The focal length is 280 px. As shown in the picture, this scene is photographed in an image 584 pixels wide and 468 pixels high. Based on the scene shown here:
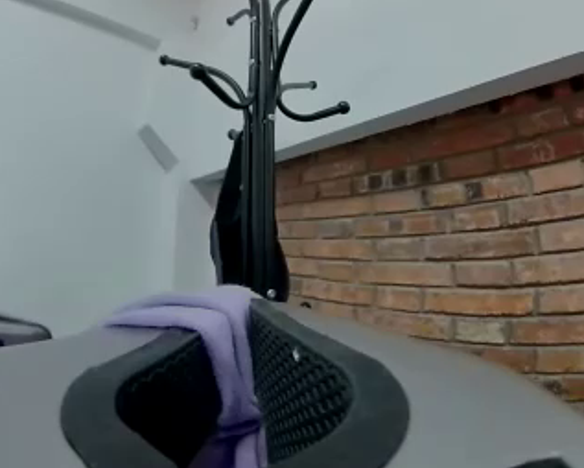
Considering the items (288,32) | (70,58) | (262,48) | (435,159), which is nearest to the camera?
(288,32)

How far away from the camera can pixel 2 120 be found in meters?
0.622

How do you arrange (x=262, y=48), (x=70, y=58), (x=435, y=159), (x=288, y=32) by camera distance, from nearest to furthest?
(x=288, y=32) < (x=262, y=48) < (x=435, y=159) < (x=70, y=58)

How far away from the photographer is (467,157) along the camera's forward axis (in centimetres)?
56.3

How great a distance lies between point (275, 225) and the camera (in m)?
0.377

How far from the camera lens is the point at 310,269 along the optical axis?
2.784 ft

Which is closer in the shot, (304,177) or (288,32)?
(288,32)

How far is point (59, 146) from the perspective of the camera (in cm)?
80.0

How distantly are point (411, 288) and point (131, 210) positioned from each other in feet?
3.402

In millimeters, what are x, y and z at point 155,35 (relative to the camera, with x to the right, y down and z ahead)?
(-645, -948, 1013)

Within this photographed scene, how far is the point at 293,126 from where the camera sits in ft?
2.365

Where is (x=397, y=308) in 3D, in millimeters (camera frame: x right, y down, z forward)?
(248, 180, 673)

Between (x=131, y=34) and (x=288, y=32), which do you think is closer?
(x=288, y=32)

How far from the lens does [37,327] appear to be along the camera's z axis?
0.138 m

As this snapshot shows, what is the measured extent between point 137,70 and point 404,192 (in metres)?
1.226

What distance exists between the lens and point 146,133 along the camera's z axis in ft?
3.344

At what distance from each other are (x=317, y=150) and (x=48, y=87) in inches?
42.34

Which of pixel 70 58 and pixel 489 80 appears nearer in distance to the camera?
pixel 489 80

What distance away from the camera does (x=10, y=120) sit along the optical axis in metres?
0.642

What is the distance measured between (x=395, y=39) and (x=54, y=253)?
4.150 ft

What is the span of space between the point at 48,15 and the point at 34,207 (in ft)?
2.792

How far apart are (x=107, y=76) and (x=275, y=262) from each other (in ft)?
3.847

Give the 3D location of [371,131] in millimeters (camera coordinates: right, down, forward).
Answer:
(197, -238, 641)
